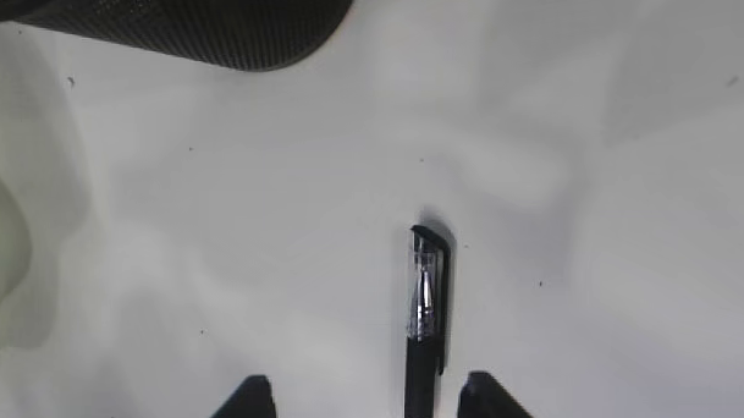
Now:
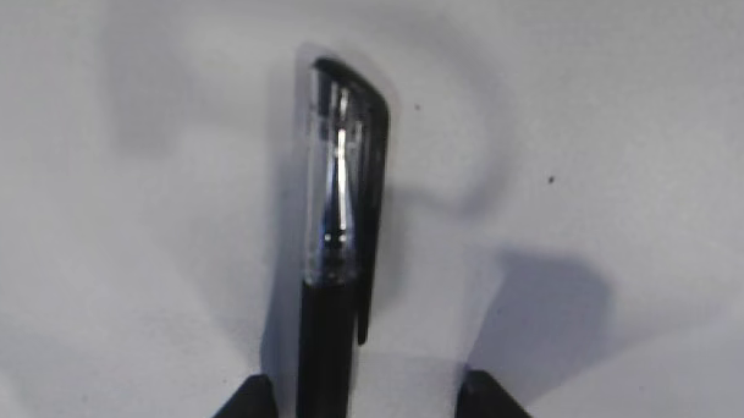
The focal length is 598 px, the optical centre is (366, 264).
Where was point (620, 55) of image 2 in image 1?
[568, 220]
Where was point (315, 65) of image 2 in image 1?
[411, 229]
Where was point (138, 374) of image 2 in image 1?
[323, 388]
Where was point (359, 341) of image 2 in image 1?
[439, 372]
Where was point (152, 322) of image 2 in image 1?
[332, 358]
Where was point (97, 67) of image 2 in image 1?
[316, 230]
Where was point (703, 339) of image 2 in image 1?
[647, 382]
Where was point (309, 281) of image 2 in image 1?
[410, 335]
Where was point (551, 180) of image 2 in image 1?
[540, 284]
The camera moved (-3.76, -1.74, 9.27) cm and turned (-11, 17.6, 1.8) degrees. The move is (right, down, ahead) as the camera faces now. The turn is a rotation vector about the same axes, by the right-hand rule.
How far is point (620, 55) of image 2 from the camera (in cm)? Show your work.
Same point in image 1: (568, 220)
Lens distortion: small
Corrected for the turn = (568, 220) rotated by (11, -17.6, -1.8) degrees = (377, 103)
Parallax in x = 377 - 620 = -243 px
Pixels from centre = 377 - 366 = 11 px
Depth = (focal length × move right - pixels from centre × move ahead) / parallax = (598 × (-3.76) - 11 × 9.27) / (-243) = (-2248.48 - 101.97) / (-243) = -2350.45 / (-243) = 9.7 cm
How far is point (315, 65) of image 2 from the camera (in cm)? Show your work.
Same point in image 1: (411, 229)
Lens distortion: small
Corrected for the turn = (411, 229) rotated by (11, -17.6, -1.8) degrees = (219, 109)
Parallax in x = 219 - 315 = -96 px
Pixels from centre = 219 - 366 = -147 px
Depth = (focal length × move right - pixels from centre × move ahead) / parallax = (598 × (-3.76) - (-147) × 9.27) / (-96) = (-2248.48 - (-1362.69)) / (-96) = -885.79 / (-96) = 9.2 cm
